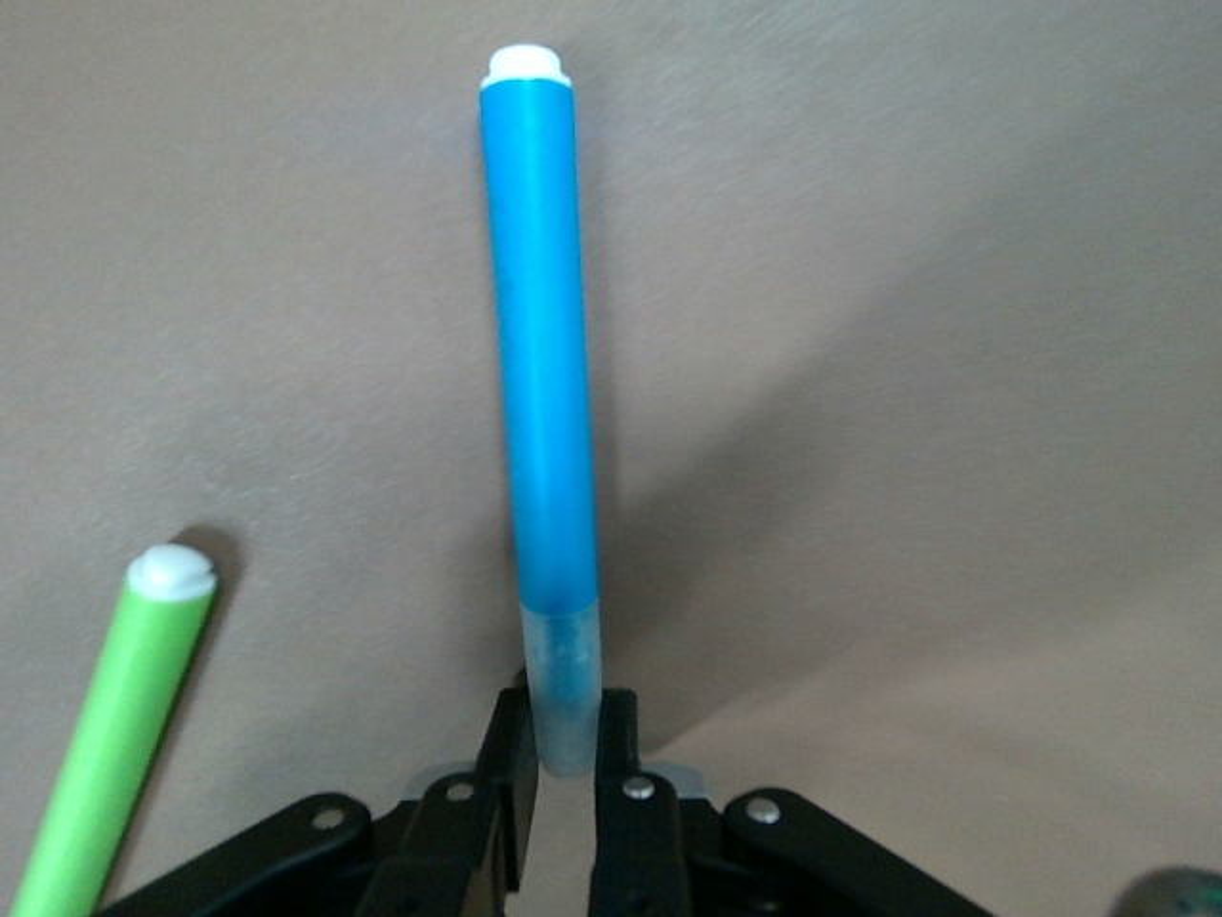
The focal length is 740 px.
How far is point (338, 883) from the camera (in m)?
0.10
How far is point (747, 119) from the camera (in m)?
0.13
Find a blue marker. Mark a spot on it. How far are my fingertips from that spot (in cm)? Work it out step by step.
Where the fingertips would meet: pixel (567, 730), depth ≈ 16.4 cm
Blue marker: pixel (539, 381), depth ≈ 12.0 cm
Forward = object depth - fingertip depth = 12.0 - 16.4 = -4.4 cm
Right of the fingertips ≈ -0.2 cm
Down from the fingertips ≈ -7.3 cm
Distance = sqrt(forward^2 + right^2 + down^2) = sqrt((-4.4)^2 + (-0.2)^2 + (-7.3)^2) = 8.5 cm
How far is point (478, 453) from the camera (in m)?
0.15
